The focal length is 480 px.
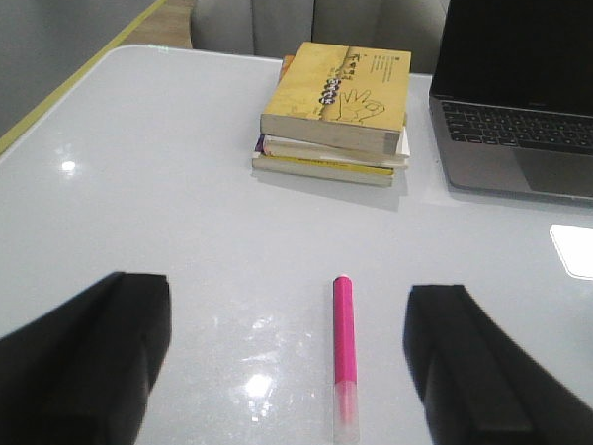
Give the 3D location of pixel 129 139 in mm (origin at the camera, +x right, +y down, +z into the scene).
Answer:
(-191, -95, 553)

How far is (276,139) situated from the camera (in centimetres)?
51.0

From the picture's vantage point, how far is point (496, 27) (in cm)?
61.6

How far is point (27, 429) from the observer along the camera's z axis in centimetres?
6.8

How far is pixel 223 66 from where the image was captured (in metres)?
0.715

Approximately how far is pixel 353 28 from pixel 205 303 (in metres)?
0.768

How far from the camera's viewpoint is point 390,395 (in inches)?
13.46

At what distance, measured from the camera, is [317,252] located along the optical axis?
0.441 m

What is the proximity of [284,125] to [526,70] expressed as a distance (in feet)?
1.194

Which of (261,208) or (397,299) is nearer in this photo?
(397,299)

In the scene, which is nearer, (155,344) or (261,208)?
(155,344)

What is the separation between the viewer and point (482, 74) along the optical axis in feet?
2.132

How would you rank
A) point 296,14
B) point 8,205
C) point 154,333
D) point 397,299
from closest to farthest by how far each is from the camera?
1. point 154,333
2. point 397,299
3. point 8,205
4. point 296,14

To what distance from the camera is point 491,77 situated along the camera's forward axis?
2.136 feet

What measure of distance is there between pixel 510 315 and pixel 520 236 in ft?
0.347

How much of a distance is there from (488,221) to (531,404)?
0.446 meters

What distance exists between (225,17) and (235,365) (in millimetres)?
729

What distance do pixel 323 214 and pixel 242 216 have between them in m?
0.080

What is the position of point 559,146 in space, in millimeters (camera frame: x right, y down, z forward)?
(320, -92, 590)

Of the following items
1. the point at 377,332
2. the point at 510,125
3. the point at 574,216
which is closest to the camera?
the point at 377,332

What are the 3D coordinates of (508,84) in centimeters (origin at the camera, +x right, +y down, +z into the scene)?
(28.7, -18.7, 65.4)

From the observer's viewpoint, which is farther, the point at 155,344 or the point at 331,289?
the point at 331,289

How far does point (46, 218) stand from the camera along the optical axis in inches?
17.66
